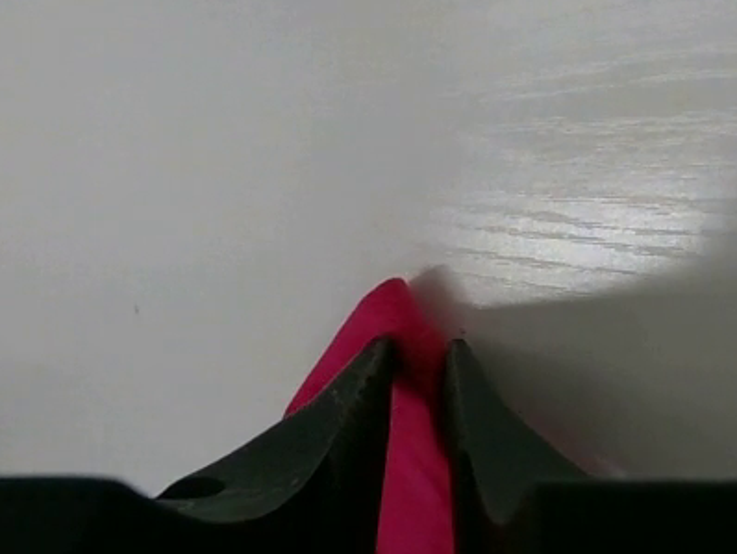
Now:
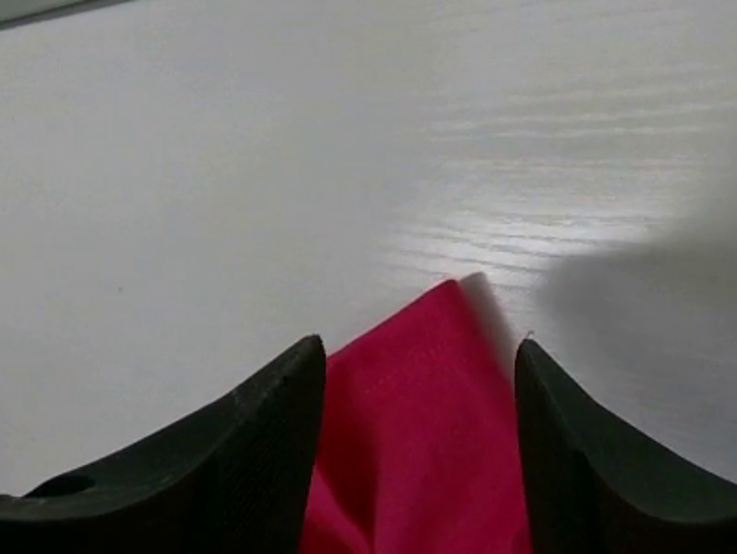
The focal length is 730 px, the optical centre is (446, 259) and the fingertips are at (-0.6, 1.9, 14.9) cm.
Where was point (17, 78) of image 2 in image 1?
[19, 58]
